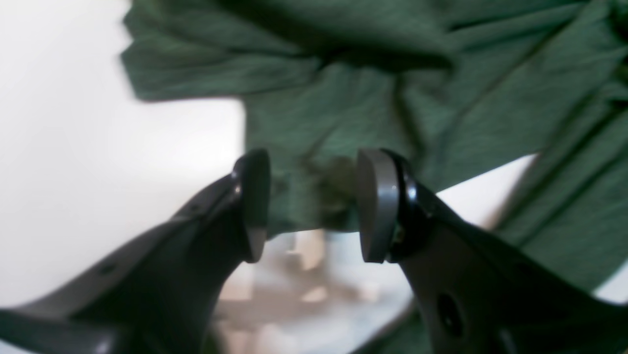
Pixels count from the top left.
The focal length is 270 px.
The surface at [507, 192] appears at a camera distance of 5.8 inches.
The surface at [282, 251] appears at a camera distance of 6.5 inches.
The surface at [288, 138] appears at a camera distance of 6.2 inches.
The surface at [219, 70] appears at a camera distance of 6.2 inches.
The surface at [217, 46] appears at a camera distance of 6.2 inches.
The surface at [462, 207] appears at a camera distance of 5.9 inches.
